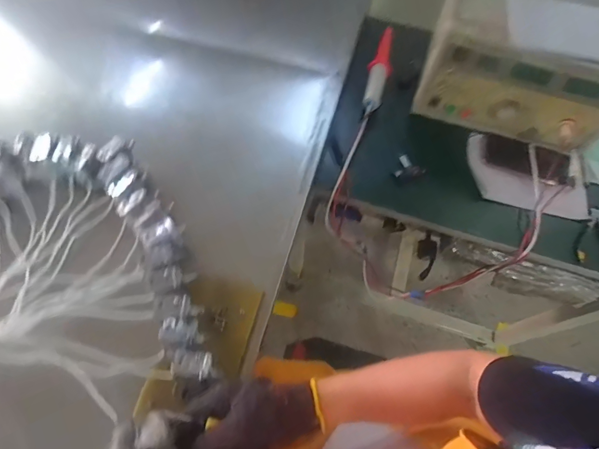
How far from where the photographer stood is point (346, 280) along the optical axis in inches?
49.99

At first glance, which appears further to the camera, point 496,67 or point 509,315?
point 509,315

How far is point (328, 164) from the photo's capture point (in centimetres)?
65.5

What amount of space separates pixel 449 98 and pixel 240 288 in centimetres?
50.7

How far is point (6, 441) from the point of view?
473mm

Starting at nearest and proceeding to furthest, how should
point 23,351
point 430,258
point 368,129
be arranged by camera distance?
1. point 23,351
2. point 368,129
3. point 430,258

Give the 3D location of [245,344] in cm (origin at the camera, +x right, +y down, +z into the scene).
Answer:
(-6.7, 15.1, 44.5)

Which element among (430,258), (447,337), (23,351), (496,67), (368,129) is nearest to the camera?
(23,351)

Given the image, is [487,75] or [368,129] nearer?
[487,75]

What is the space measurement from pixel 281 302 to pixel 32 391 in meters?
0.853

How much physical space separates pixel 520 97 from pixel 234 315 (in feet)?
1.904

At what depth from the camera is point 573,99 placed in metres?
0.584

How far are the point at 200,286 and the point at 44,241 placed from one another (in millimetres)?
235

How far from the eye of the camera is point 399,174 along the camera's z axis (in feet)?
2.018

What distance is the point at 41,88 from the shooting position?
7.353 ft

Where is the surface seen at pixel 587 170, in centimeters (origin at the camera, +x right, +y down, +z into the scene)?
(54.2, -10.1, 64.5)

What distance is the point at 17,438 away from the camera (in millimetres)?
479

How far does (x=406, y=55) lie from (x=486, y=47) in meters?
0.201

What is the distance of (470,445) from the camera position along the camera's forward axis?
0.256 metres

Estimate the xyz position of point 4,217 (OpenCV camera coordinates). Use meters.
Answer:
(-0.418, -0.010, 0.517)

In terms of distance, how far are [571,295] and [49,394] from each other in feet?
3.006

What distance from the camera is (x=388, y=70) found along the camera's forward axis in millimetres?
699
